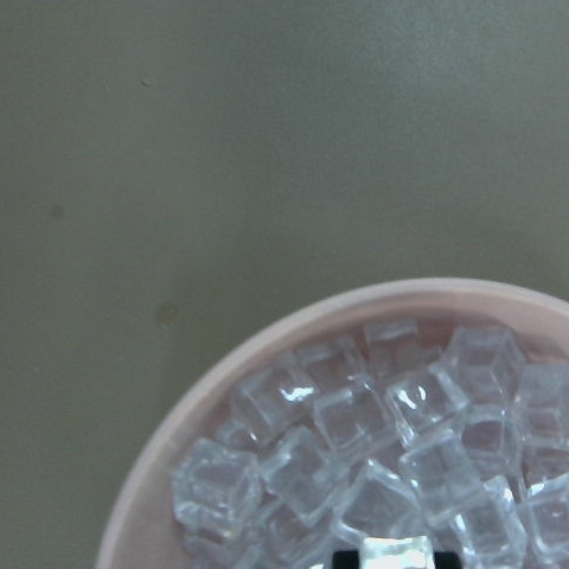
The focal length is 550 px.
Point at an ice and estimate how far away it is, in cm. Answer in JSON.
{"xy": [217, 485], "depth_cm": 18.6}
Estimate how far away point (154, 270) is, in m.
0.25
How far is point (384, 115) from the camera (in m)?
0.26
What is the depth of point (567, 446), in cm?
19.5
